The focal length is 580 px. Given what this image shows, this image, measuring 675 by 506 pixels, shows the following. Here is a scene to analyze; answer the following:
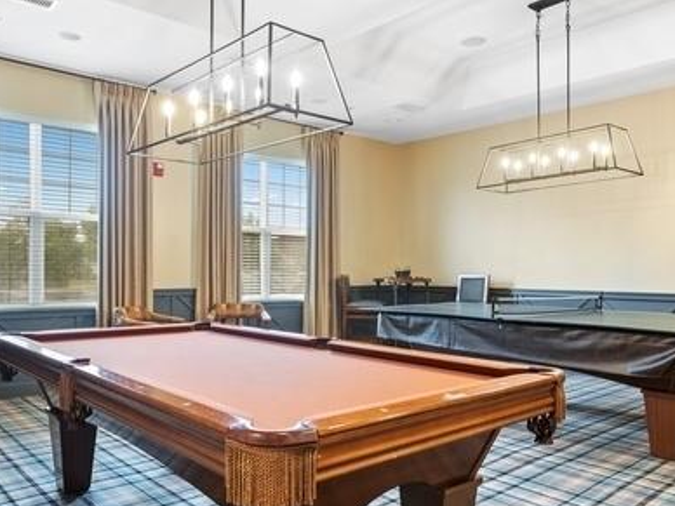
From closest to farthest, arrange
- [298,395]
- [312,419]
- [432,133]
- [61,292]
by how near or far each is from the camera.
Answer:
[312,419]
[298,395]
[61,292]
[432,133]

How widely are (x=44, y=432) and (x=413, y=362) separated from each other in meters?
2.87

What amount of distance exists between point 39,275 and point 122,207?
37.5 inches

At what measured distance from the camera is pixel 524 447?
3.80m

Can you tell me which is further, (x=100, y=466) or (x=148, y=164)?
(x=148, y=164)

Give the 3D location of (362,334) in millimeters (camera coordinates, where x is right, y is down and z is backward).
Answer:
(302, 1037, -7331)

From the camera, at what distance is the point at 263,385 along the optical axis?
197 cm

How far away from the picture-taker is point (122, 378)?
1.73 meters

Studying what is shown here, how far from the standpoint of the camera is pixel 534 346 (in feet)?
13.2

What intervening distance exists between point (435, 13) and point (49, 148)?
3.55 metres

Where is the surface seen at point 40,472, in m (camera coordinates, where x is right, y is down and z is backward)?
(-1.64, 1.21, -3.06)

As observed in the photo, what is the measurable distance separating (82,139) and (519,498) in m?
4.63

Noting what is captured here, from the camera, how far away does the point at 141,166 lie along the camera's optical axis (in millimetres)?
5443

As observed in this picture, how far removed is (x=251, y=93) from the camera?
5765mm

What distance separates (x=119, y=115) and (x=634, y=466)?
4.90 metres

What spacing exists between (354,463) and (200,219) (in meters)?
4.85

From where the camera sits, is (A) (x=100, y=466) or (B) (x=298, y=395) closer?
(B) (x=298, y=395)

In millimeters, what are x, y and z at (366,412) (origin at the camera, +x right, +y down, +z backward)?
(66, 387, -1397)

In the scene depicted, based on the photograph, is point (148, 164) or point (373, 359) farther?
point (148, 164)

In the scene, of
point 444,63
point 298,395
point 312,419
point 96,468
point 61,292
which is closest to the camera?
point 312,419

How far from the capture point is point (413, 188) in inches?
319

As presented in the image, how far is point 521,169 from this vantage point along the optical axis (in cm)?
694

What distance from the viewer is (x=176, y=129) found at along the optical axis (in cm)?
582
